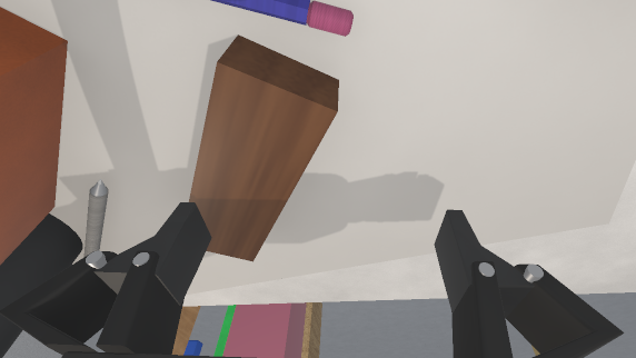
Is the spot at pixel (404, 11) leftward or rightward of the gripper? right
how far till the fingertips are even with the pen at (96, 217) 0.7 inches
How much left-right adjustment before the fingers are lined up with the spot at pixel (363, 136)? 0.7 inches right
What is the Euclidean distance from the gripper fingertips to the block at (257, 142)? 1.8 inches
